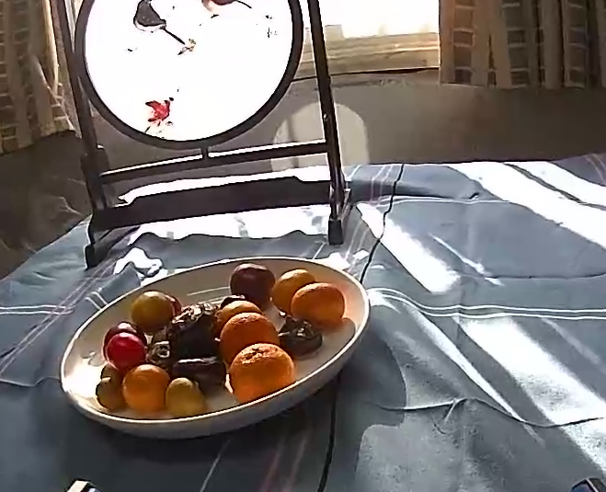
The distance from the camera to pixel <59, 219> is 142.3 cm.
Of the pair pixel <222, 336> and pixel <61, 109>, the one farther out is pixel <61, 109>.
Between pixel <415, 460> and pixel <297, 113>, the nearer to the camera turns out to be pixel <415, 460>.
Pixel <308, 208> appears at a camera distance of 82.1 cm.
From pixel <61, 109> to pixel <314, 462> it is 130.7 cm.
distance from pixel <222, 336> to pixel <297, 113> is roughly 109.6 cm
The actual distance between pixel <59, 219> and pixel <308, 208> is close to 89.3 cm.
